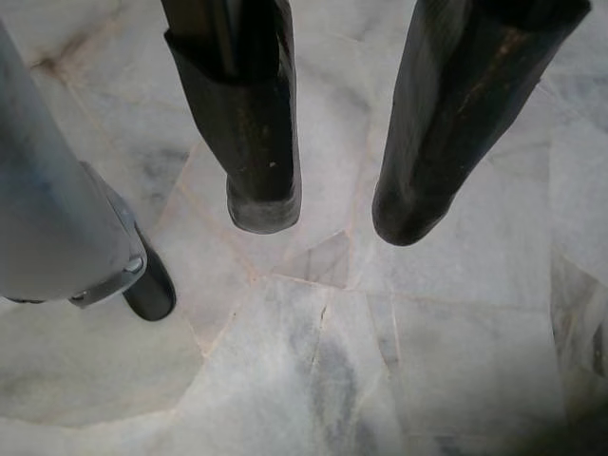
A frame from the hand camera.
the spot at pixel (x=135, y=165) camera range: 57.8cm
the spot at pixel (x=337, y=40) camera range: 67.0cm
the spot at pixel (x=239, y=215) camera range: 8.7cm
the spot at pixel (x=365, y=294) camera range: 63.5cm
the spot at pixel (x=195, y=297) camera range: 57.9cm
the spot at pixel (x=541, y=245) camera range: 71.8cm
